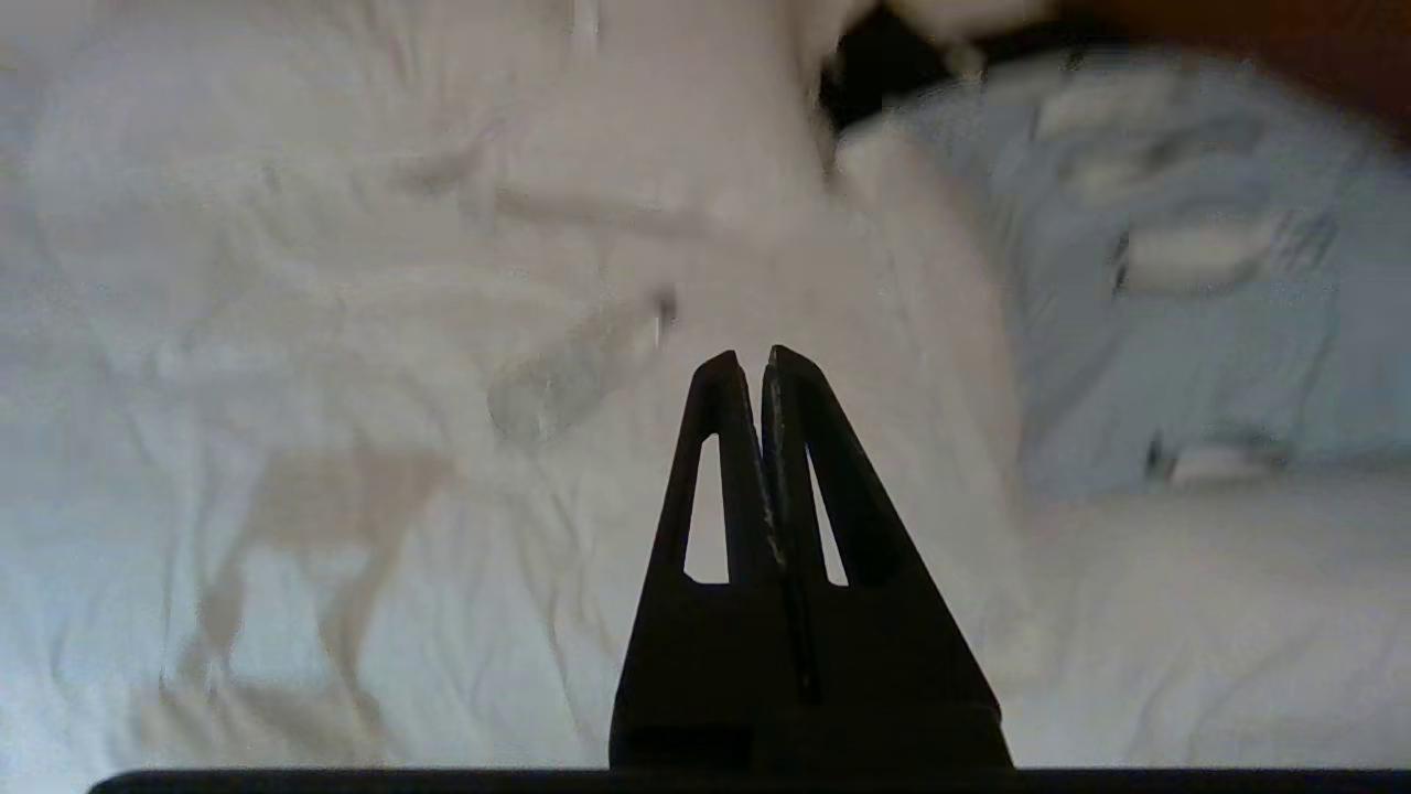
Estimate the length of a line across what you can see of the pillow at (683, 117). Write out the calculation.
Actual size ≈ 35.9 cm
Edge pixels: (517, 117), (809, 117)
Apparent size = 809 − 517 = 292 px
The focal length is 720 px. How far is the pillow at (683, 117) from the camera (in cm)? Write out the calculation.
Distance from the camera = focal length × actual size ÷ apparent size = 720 × 35.9 ÷ 292 = 88.5 cm
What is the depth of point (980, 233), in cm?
68.0
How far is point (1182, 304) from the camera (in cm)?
42.9
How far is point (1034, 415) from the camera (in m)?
0.448
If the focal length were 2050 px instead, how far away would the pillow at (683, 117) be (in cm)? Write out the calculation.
Distance from the camera = focal length × actual size ÷ apparent size = 2050 × 35.9 ÷ 292 = 252.0 cm
